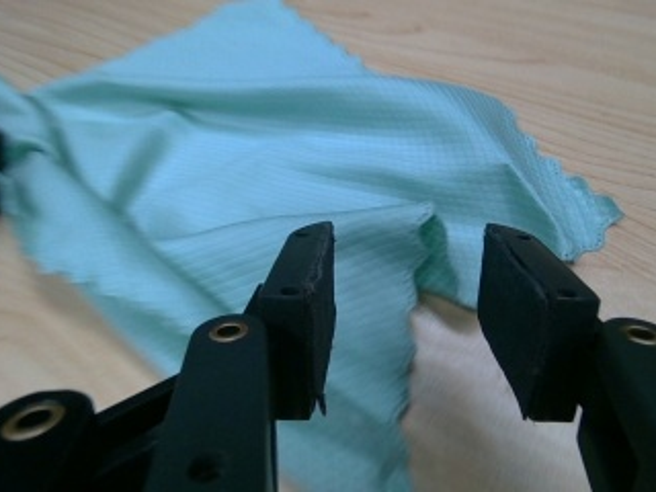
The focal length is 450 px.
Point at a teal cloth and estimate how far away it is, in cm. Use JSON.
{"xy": [232, 138], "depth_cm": 19.1}
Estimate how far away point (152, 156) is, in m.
0.189
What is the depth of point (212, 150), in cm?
18.9
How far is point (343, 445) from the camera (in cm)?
12.1
